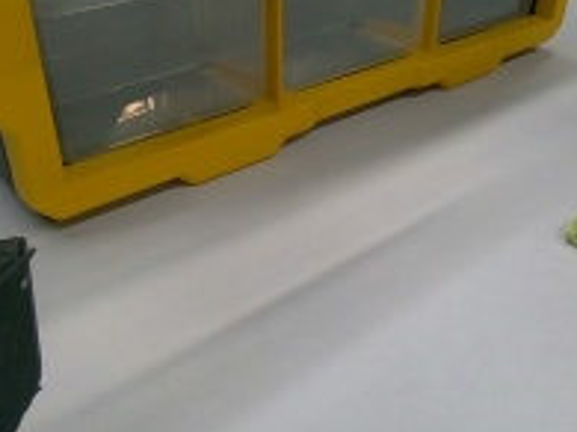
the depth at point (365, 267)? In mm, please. Around 261 millimeters.
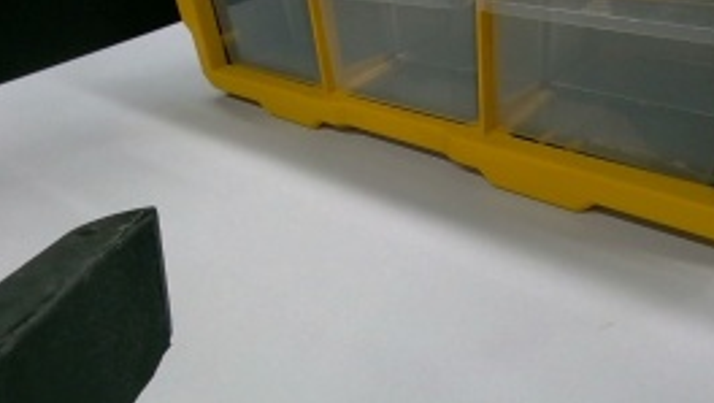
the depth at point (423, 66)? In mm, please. Around 324 millimeters.
